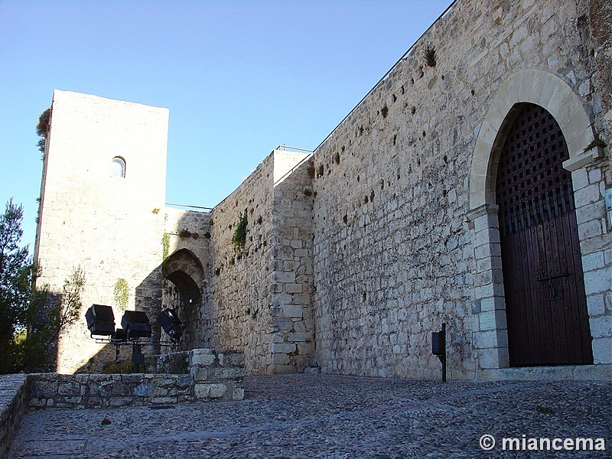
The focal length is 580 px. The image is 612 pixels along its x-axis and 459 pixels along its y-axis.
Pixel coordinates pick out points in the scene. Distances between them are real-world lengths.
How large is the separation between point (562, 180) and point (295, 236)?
316 inches

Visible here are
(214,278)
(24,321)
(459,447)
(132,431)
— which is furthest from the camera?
(214,278)

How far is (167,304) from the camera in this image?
71.6ft

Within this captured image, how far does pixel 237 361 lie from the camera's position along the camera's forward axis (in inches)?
274

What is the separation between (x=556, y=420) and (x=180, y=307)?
1853cm

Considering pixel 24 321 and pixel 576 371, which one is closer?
pixel 576 371

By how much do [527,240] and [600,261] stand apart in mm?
1417

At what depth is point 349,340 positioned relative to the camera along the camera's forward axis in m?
11.4

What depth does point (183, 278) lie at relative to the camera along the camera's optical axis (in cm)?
1995

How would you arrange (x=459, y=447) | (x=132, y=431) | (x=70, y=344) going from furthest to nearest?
(x=70, y=344) > (x=132, y=431) > (x=459, y=447)

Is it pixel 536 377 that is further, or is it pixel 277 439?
pixel 536 377

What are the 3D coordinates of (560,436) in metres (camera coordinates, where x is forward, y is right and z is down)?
(3.66, 1.59, 1.29)

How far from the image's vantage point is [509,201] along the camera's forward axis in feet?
24.2

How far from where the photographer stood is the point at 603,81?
5613 millimetres

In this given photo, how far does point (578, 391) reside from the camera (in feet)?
15.6

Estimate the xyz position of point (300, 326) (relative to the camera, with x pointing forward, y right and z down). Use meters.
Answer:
(13.30, -0.13, 2.20)

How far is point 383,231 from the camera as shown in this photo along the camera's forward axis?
1030 centimetres

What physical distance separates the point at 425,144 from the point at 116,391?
18.6ft

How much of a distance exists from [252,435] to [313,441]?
563mm

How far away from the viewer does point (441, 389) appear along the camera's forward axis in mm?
6551

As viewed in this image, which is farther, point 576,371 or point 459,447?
point 576,371

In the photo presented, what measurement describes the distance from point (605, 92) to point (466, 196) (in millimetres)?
2589

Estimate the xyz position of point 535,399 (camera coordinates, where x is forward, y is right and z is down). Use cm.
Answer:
(464, 182, 135)
